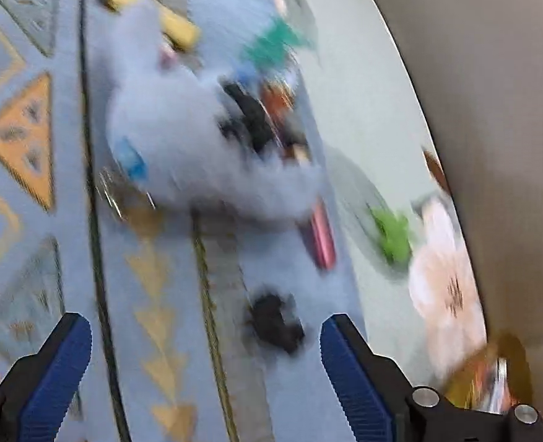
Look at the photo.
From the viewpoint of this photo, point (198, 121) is 16.2 cm away.
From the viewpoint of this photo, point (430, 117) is 48.0 cm away.
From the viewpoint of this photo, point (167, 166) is 16.1 cm away.
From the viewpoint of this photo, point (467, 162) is 45.0 cm away.
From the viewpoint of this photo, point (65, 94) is 18.0 cm away.
